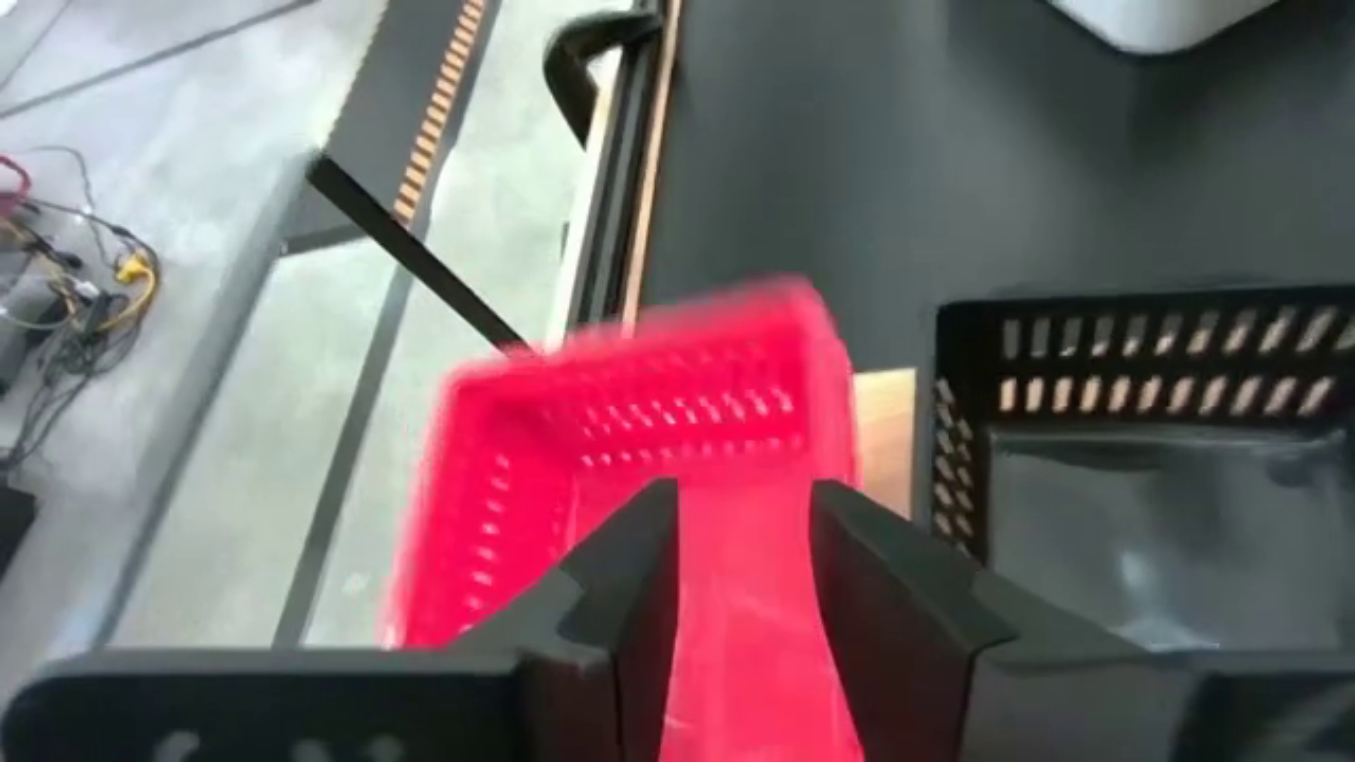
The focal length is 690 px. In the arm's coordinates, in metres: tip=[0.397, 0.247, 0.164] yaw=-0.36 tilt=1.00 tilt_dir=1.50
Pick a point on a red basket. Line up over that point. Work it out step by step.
Red basket: pixel (636, 424)
Where the gripper would land: (899, 678)
Offset right in the image ≈ -0.054 m
Offset up in the image ≈ 0.061 m
Image right, in the arm's axes = (cos(yaw), sin(yaw)) = (cos(-0.36), sin(-0.36)) = (0.936, -0.352)
Image up, in the arm's axes = (-sin(yaw), cos(yaw)) = (0.352, 0.936)
Move = offset right * image right + offset up * image up = -0.054 * (0.936, -0.352) + 0.061 * (0.352, 0.936) = (-0.029, 0.076) m
Goal = tip + move = (0.397, 0.247) + (-0.029, 0.076) = (0.368, 0.323) m
Distance to move = sqrt((-0.029)^2 + 0.076^2) = 0.081 m
Already lined up (within 0.02 m)? 0.081 >= 0.02, so no
